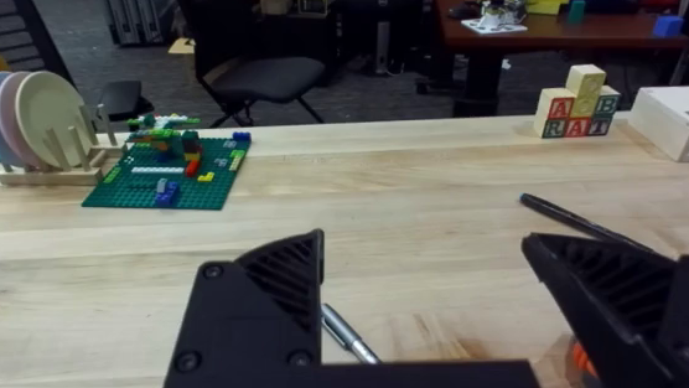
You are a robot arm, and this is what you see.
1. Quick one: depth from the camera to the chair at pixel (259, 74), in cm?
208.2cm
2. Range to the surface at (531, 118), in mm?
668mm
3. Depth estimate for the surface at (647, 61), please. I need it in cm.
299.9cm
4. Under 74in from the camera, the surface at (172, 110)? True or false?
false
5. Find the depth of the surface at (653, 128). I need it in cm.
60.4cm
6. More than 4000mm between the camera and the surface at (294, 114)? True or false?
false
